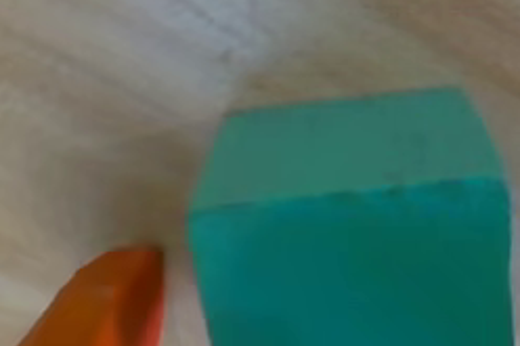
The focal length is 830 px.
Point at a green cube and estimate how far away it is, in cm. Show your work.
Position in the image: (353, 269)
Edges: (200, 291), (511, 258)
Size in the image = sqrt((511 - 200)^2 + (291 - 258)^2) = 313 px
Real size: about 3.9 cm
Depth = focal length * real size / size in the image = 830 * 3.9 / 313 = 10.3 cm
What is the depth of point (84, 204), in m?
0.14
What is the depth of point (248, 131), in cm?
12.6
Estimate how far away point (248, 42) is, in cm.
13.2
